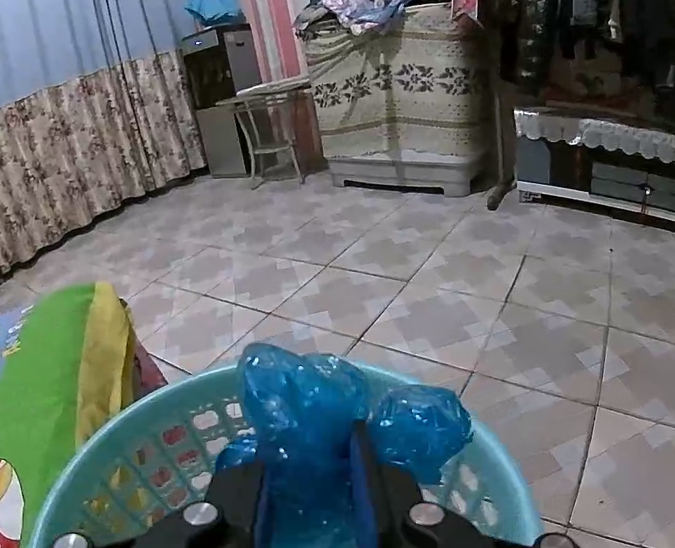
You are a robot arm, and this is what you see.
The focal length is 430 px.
the surface at column 662, row 495 depth from viewpoint:
0.55 m
depth reading for the surface at column 337, row 17:
1.66 m
the surface at column 463, row 75 camera range:
1.63 m
sensor-to-surface at column 543, row 141 distance:
1.62 m
the surface at column 405, row 162 range from camera:
1.93 m
camera-to-surface at column 164, row 276 distance:
1.59 m
